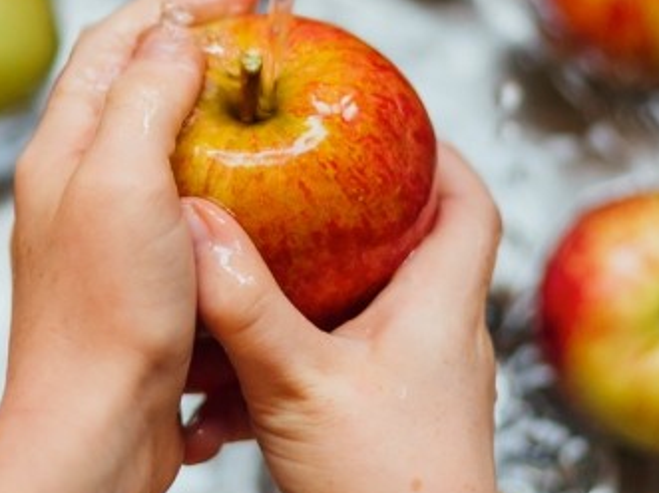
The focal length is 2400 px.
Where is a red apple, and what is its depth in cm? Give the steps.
Position in the image: (313, 158)
Edges: (237, 18), (377, 289)
Size in the image = √((377 - 237)² + (289 - 18)²) = 305 px
Physical size ≈ 6.7 cm
Distance from the camera = focal length × physical size / size in the image = 2400 × 6.7 / 305 = 52.7 cm
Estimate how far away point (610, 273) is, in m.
0.624
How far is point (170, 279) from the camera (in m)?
0.507
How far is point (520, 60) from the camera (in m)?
0.697
